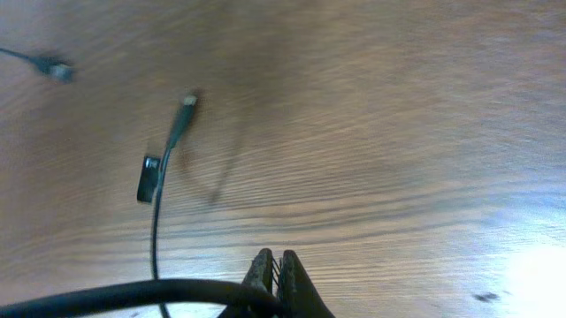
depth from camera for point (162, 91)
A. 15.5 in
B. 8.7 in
B
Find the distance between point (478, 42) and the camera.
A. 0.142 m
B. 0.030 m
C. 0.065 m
A
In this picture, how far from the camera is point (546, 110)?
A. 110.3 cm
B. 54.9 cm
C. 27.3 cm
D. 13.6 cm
D
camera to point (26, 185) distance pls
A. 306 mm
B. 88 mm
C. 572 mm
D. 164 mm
A
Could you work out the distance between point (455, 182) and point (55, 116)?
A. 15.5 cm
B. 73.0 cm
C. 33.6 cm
C
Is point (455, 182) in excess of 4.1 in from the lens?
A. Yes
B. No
A
